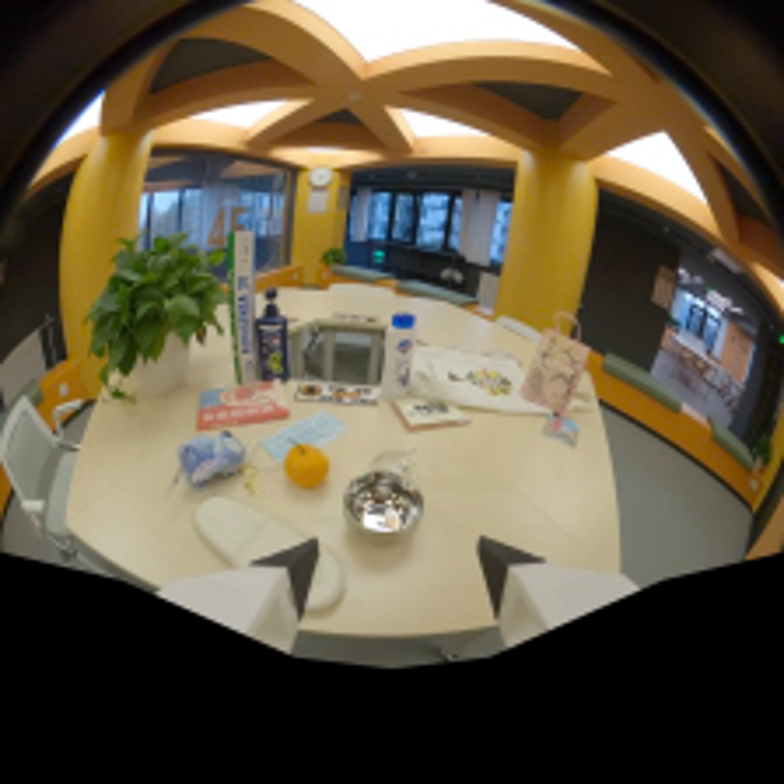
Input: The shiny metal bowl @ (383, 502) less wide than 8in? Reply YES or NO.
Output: YES
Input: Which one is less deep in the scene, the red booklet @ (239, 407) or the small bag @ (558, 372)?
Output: It's the red booklet.
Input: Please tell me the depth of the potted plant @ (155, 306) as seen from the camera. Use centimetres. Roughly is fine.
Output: Roughly 45cm.
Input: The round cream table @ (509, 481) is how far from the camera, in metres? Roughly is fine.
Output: Approximately 0.54m.
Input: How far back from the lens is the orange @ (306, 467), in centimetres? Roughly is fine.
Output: It's roughly 45cm from the lens.
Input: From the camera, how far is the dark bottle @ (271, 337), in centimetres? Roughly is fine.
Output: Its depth is about 68cm.
